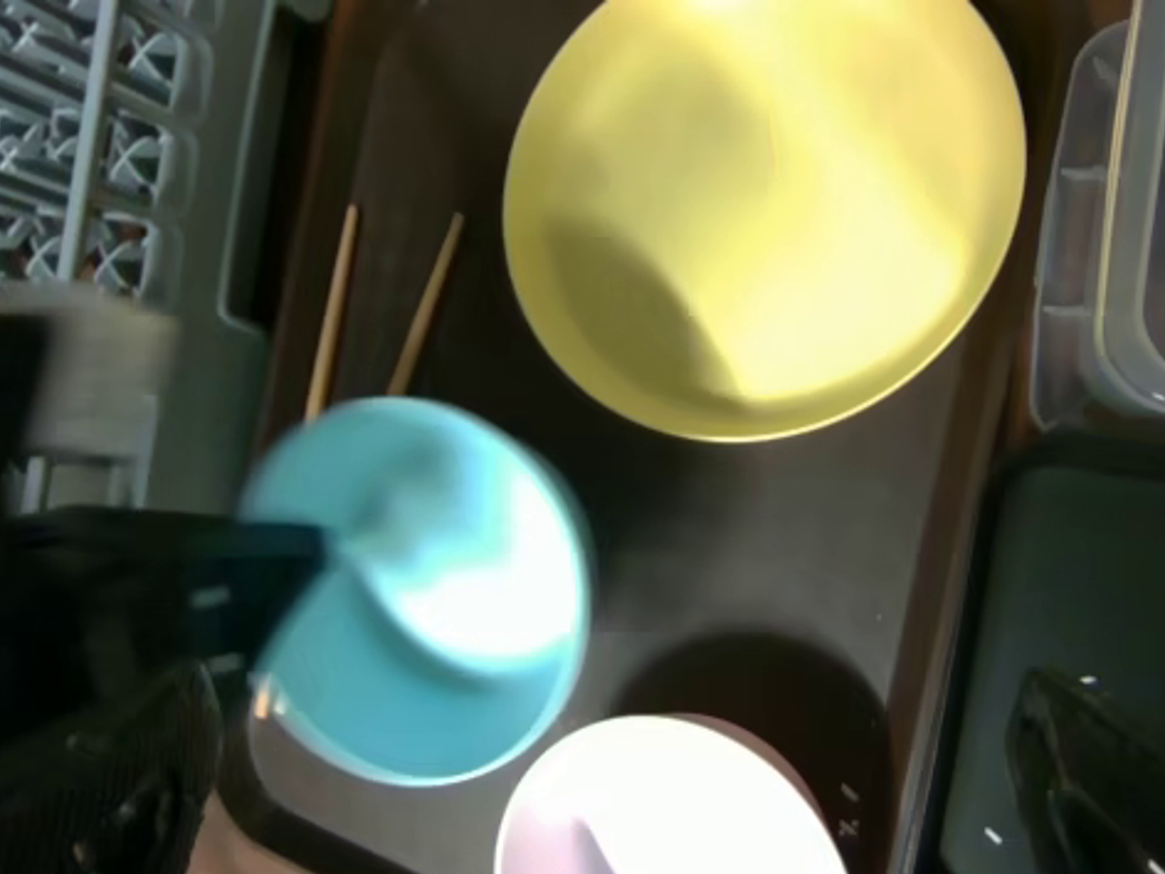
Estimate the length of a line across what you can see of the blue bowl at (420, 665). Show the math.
Real size: about 12.7 cm
Opposite edges: (401, 399), (441, 784)
Size in the image = sqrt((441 - 401)^2 + (784 - 399)^2) = 387 px
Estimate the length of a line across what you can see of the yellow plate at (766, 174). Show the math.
Real size: about 18.5 cm
Opposite edges: (504, 220), (1015, 220)
Size in the image = 1015 - 504 = 511 px
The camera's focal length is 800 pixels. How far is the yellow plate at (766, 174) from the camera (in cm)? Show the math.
Distance from the camera = focal length * real size / size in the image = 800 * 18.5 / 511 = 29.0 cm
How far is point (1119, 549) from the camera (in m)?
0.253
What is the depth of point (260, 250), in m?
0.373
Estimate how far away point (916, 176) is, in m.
0.280
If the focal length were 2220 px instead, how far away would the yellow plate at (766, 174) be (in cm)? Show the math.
Distance from the camera = focal length * real size / size in the image = 2220 * 18.5 / 511 = 80.4 cm
